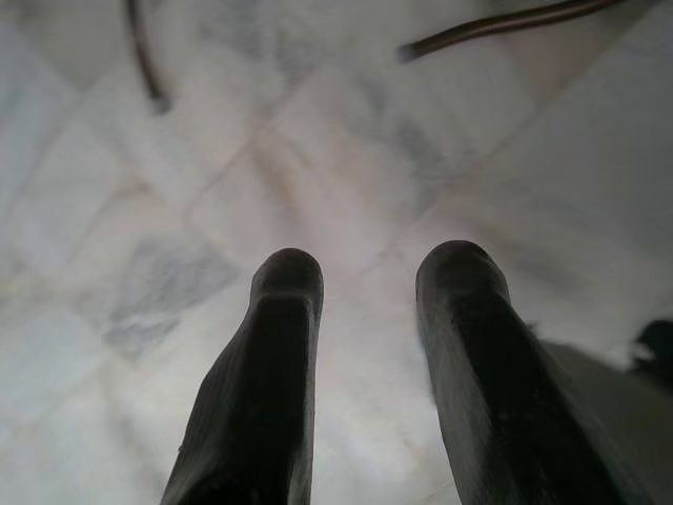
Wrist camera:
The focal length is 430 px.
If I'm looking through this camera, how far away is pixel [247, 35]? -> 0.628 m
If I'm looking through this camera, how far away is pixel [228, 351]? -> 0.079 m
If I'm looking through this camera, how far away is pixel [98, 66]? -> 0.731 m
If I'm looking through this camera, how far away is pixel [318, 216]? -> 0.618 m
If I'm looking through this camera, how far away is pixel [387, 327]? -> 0.609 m
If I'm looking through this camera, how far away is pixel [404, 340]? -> 0.606 m
